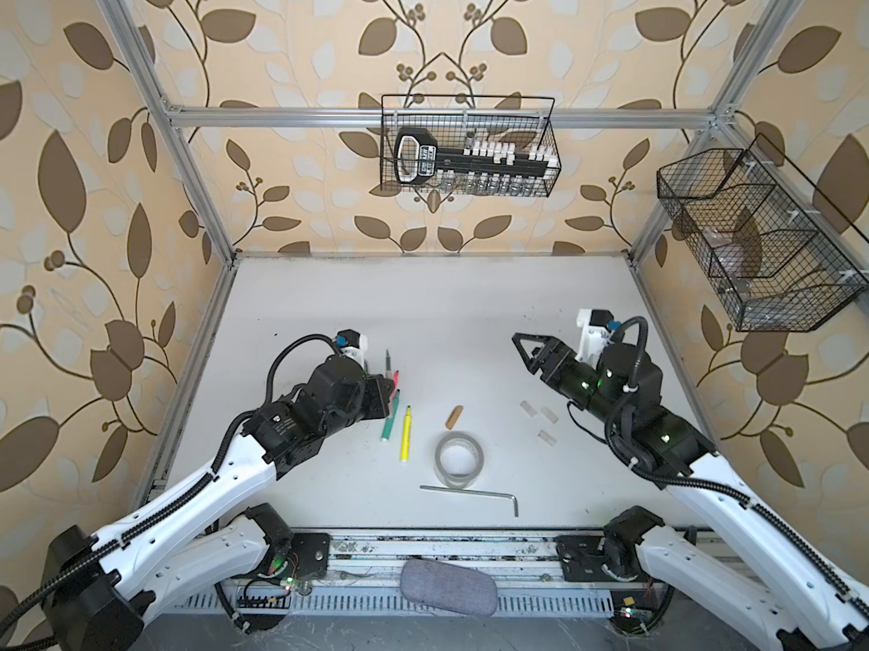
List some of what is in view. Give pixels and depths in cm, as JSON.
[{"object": "clear tape roll", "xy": [460, 459], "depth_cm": 86.3}, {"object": "grey fabric pouch", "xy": [442, 586], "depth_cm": 69.4}, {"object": "metal hex key", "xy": [474, 492], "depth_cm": 82.3}, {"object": "black socket holder tool", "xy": [418, 159], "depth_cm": 85.3}]
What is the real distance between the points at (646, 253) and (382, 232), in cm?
74.9
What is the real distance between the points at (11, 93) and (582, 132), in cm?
103.7
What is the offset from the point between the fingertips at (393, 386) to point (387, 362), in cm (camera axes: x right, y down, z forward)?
-1.1, -4.0, 1.5
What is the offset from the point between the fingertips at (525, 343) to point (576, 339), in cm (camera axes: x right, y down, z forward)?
5.5, -1.5, -8.3
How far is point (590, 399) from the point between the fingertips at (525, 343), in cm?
15.8
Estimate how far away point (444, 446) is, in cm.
85.6
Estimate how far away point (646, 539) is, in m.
0.633
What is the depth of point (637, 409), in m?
0.538
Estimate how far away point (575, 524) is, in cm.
79.0
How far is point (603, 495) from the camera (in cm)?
82.2
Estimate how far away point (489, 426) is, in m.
0.907
